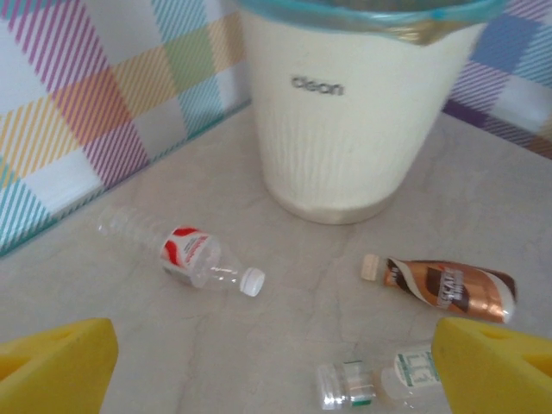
Let me check the distance from the red-labelled bottle at (185, 255) to the bin at (345, 147). Give it in millimeters. Return JSON. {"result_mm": 219}
Does pixel (123, 86) lie farther from the camera than the bin at (345, 147)? Return JSON. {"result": true}
Judging by depth only, is pixel (406, 158) nearer to the viewer than pixel (453, 18)? Return JSON. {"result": false}
